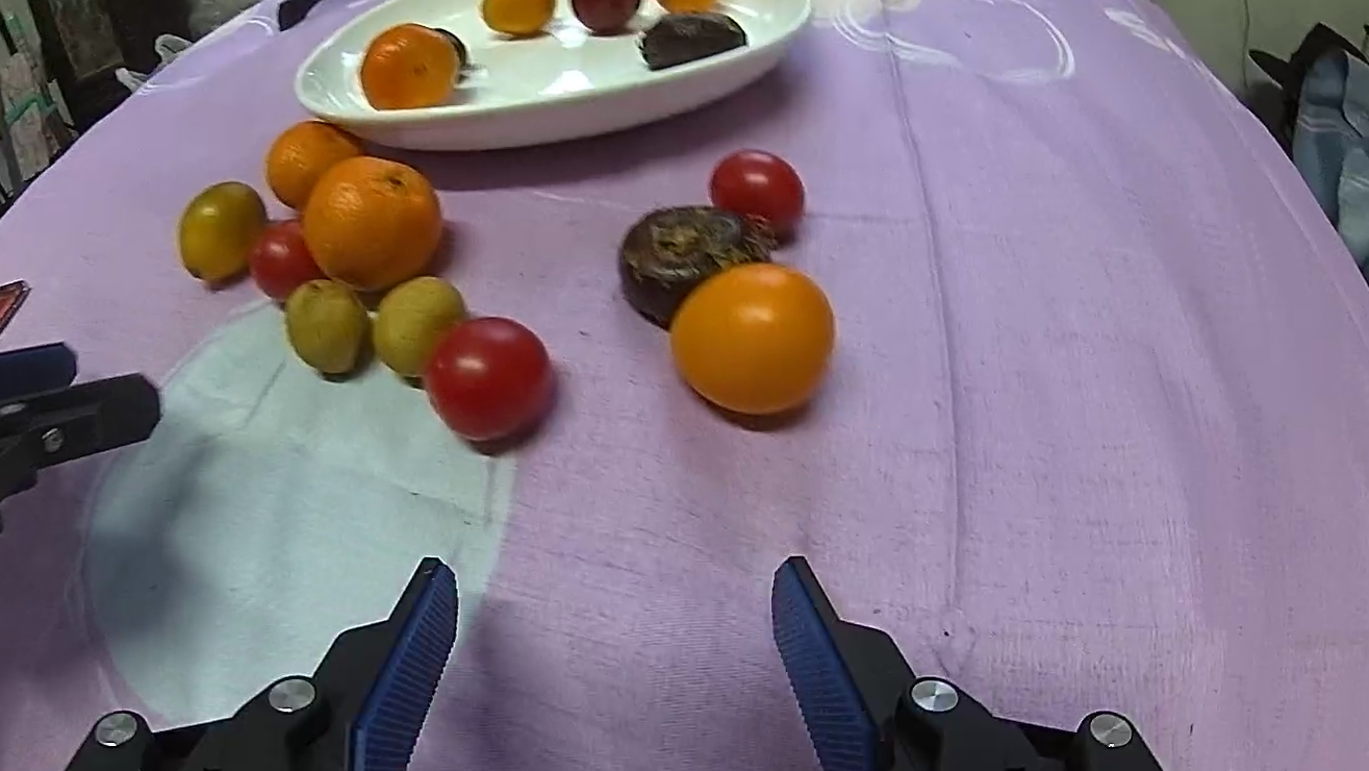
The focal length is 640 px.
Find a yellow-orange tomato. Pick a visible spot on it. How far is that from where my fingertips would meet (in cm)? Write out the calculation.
Where the fingertips would meet: at (622, 582), depth ≈ 12.9 cm
Yellow-orange tomato: at (755, 333), depth ≈ 13.6 cm
Forward = object depth − fingertip depth = 13.6 − 12.9 = 0.7 cm
Right of the fingertips ≈ 2.9 cm
Down from the fingertips ≈ -5.2 cm
Total distance = √(forward² + right² + down²) = √(0.7² + 2.9² + (-5.2)²) = 6.0 cm
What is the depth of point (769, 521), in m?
0.14
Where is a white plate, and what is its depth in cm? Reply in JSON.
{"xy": [592, 98], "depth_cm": 19.2}
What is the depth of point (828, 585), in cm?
12.6
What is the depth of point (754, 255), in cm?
16.6
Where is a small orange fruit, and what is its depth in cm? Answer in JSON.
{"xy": [407, 70], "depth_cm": 23.0}
